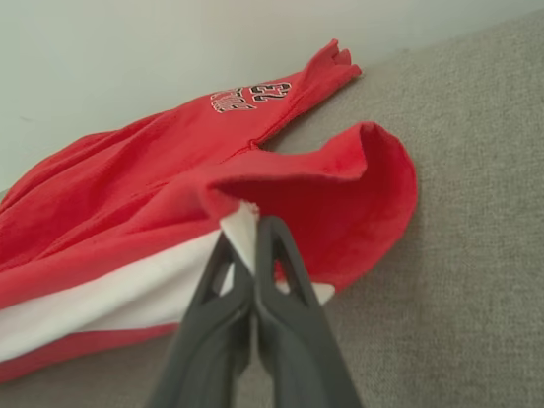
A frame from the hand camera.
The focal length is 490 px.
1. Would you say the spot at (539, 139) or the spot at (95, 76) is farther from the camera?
the spot at (95, 76)
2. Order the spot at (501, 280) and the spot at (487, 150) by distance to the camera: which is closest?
the spot at (501, 280)
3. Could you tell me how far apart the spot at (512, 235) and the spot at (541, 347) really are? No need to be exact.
3 cm
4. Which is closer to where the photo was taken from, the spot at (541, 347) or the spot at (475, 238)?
the spot at (541, 347)
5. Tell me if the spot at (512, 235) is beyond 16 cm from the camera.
no
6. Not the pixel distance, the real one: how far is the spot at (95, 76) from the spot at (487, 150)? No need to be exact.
51 cm
